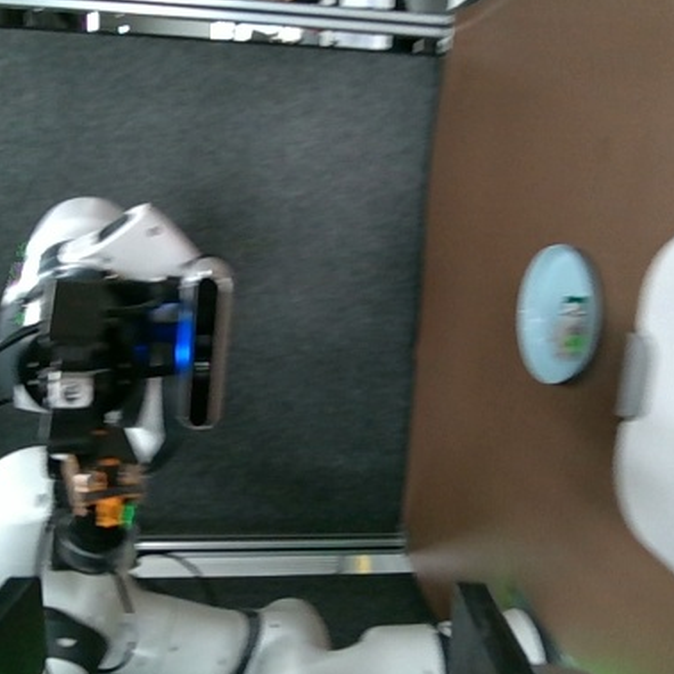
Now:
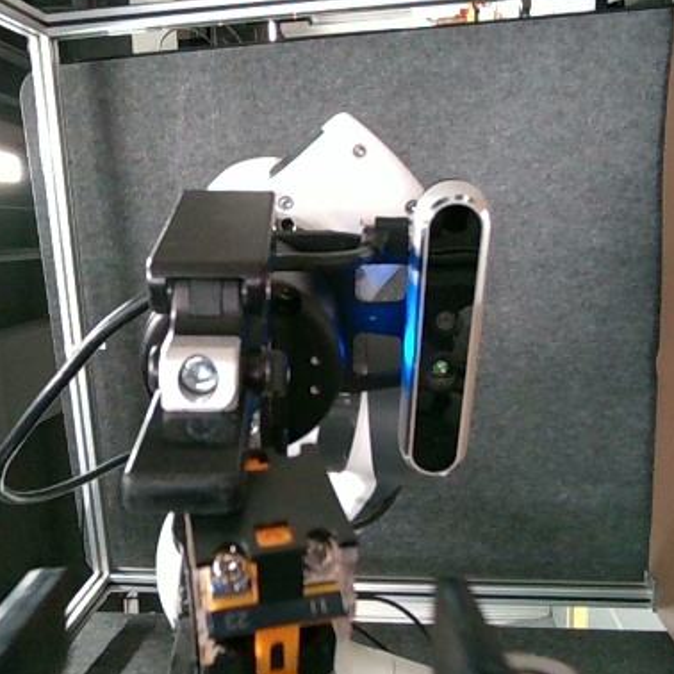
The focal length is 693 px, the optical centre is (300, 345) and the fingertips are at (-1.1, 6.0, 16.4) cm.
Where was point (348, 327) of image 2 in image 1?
[147, 338]
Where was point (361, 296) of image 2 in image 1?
[155, 320]
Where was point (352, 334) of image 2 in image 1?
[149, 342]
